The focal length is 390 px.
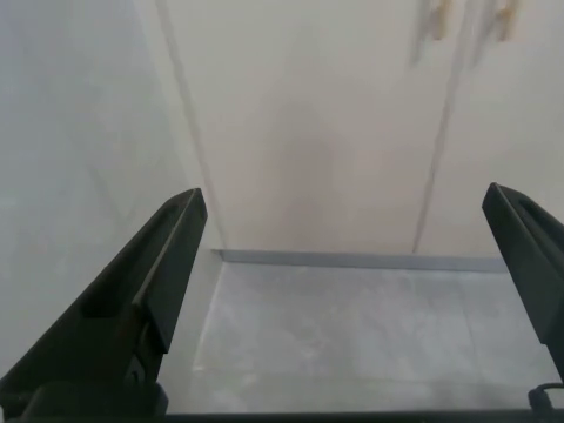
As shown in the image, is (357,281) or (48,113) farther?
(357,281)

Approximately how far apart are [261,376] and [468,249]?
48.0 cm

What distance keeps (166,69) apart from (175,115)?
7.0 cm

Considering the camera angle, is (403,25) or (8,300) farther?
(403,25)

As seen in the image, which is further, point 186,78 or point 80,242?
point 186,78

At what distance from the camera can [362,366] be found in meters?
0.716

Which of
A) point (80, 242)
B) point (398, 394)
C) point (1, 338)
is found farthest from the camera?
point (398, 394)

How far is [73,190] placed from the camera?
0.412 m

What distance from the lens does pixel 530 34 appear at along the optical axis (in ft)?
1.529

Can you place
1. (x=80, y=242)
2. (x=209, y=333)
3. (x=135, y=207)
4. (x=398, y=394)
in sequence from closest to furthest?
(x=80, y=242) < (x=135, y=207) < (x=398, y=394) < (x=209, y=333)

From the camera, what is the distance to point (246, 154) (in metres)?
0.638

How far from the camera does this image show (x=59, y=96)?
38.8 cm

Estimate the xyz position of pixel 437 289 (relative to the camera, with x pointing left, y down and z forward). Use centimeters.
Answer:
(-34.7, 17.5, 81.9)

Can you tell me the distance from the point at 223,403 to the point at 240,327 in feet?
0.482

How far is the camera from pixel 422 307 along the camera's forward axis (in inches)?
31.07

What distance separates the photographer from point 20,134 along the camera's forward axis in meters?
0.346

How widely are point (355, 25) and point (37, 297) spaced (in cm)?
47.0

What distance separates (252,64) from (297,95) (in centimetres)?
7.7

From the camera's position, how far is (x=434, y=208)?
26.75 inches

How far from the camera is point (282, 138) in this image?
61.0cm

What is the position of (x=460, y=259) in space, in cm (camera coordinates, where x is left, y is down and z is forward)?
(-39.1, 10.5, 80.3)

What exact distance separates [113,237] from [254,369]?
399 millimetres

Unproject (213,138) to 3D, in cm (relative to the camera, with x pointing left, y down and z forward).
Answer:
(10.9, -11.7, 62.2)
